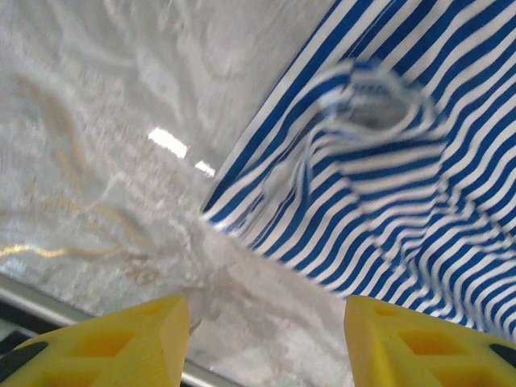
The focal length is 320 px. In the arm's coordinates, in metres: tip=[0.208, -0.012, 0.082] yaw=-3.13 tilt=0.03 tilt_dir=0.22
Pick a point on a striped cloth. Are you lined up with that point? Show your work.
Striped cloth: pixel (368, 179)
Going straight down, the gripper lands at: (270, 202)
Offset right in the image ≈ 0.045 m
Offset up in the image ≈ 0.013 m
Image right, in the arm's axes = (cos(yaw), sin(yaw)) = (cos(-3.13), sin(-3.13)) = (-1.000, -0.012)
Image up, in the arm's axes = (-sin(yaw), cos(yaw)) = (0.012, -1.000)
Move = offset right × image right + offset up × image up = 0.045 × (-1.000, -0.012) + 0.013 × (0.012, -1.000) = (-0.045, -0.014) m
New position = tip + move = (0.208, -0.012) + (-0.045, -0.014) = (0.163, -0.026) m
Distance to move = √((-0.045)² + (-0.014)²) = 0.047 m
Lined up (within 0.02 m)? 0.047 ≥ 0.02, so no
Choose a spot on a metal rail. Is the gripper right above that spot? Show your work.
Metal rail: pixel (18, 294)
Going straight down, the gripper lands at: (270, 202)
Offset right in the image ≈ -0.162 m
Offset up in the image ≈ -0.070 m
Image right, in the arm's axes = (cos(yaw), sin(yaw)) = (cos(-3.13), sin(-3.13)) = (-1.000, -0.012)
Image up, in the arm's axes = (-sin(yaw), cos(yaw)) = (0.012, -1.000)
Move = offset right × image right + offset up × image up = -0.162 × (-1.000, -0.012) + (-0.070) × (0.012, -1.000) = (0.161, 0.072) m
New position = tip + move = (0.208, -0.012) + (0.161, 0.072) = (0.369, 0.060) m
Distance to move = √(0.161² + 0.072²) = 0.176 m
Lined up (within 0.02 m)? 0.176 ≥ 0.02, so no
